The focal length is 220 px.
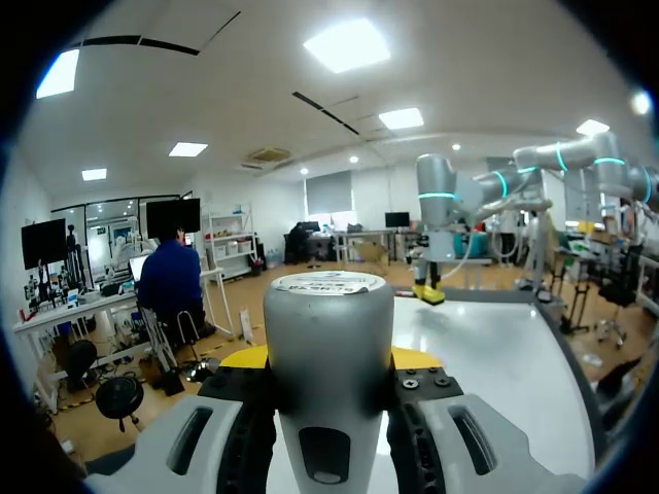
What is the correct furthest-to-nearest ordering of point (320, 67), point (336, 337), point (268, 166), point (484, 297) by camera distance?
point (268, 166) → point (320, 67) → point (484, 297) → point (336, 337)

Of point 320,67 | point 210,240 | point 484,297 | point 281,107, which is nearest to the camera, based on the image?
point 484,297

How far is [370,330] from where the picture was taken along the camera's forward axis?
7.3 cm

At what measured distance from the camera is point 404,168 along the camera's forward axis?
479.3 cm

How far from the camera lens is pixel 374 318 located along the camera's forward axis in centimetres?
7.4

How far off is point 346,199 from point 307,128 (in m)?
2.661

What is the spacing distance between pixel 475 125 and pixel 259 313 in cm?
449.2

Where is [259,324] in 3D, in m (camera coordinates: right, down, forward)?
(-0.862, 0.805, 2.321)

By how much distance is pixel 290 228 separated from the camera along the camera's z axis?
5.951 meters

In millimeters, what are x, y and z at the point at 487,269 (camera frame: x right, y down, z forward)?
(2900, 272, 3412)

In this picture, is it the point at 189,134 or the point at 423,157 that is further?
the point at 189,134

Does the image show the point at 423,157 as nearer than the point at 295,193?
Yes

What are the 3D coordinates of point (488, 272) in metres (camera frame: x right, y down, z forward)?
(2.762, 0.313, 3.215)

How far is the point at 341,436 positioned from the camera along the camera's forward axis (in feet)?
0.223

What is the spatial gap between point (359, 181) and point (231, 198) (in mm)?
3205

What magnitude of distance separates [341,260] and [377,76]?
13.838 feet

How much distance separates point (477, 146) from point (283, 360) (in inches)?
194.49

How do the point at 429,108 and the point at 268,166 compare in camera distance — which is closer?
the point at 429,108

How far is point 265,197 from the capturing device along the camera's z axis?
529.1 cm

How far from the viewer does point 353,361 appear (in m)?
0.070

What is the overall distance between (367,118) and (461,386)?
3463mm

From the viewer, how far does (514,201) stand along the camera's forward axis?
3.983 feet

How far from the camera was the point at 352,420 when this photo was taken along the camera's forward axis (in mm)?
70
